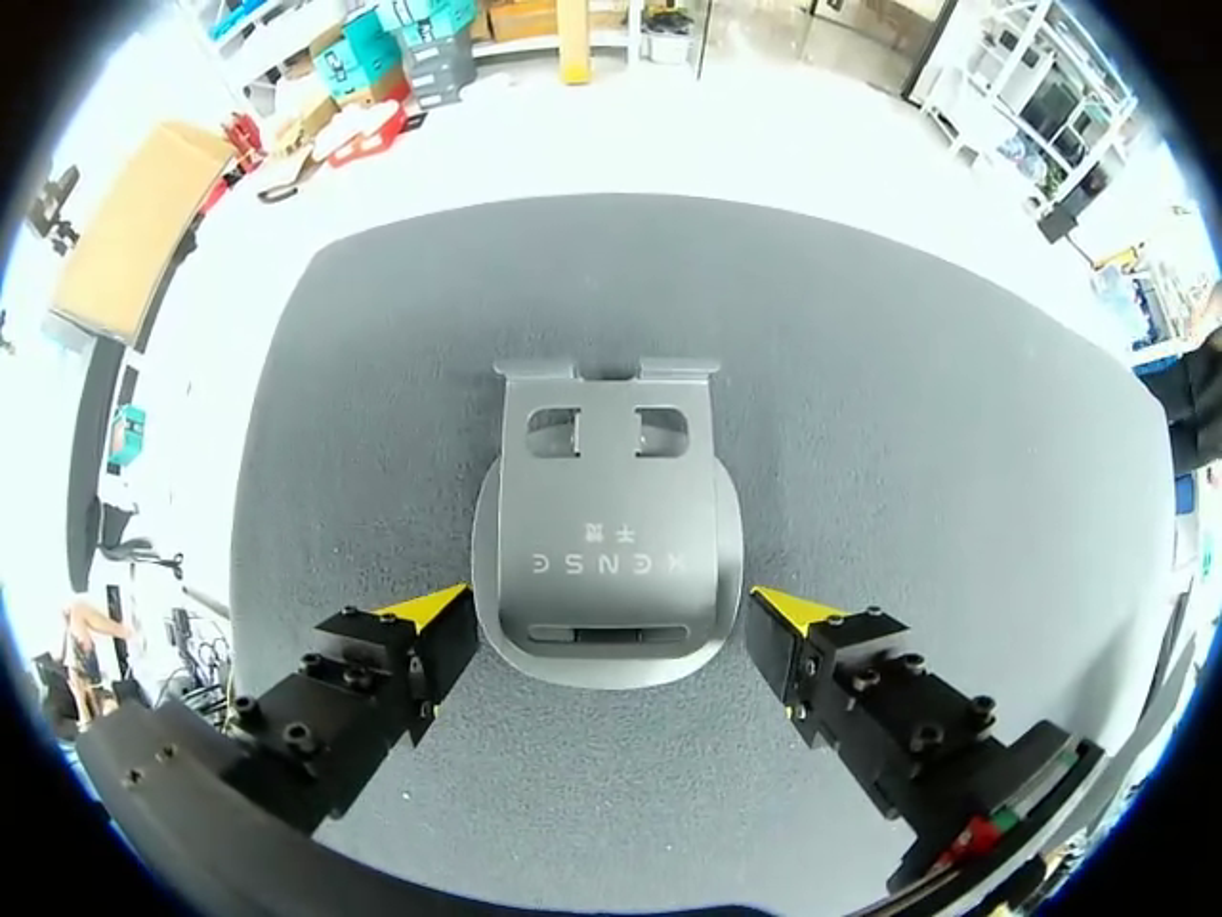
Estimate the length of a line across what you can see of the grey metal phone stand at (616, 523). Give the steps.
True size ≈ 8.3 cm
Edges: (474, 523), (739, 523)
Apparent size = 739 - 474 = 265 px
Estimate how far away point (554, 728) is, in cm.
10.5
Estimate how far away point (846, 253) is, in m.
0.14
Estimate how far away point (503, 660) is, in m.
0.11
